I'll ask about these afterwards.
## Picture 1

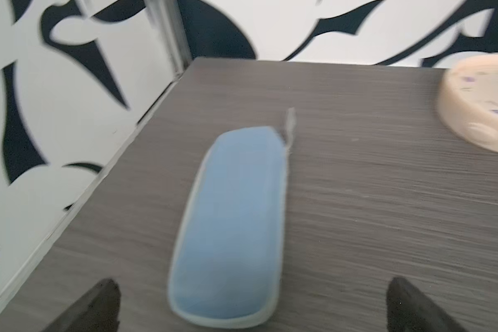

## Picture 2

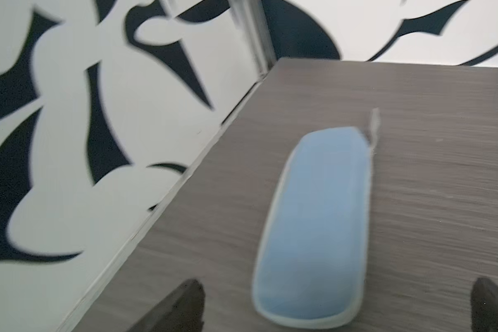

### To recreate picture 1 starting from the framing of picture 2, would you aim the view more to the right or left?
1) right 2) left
1) right

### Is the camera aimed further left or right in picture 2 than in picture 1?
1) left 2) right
1) left

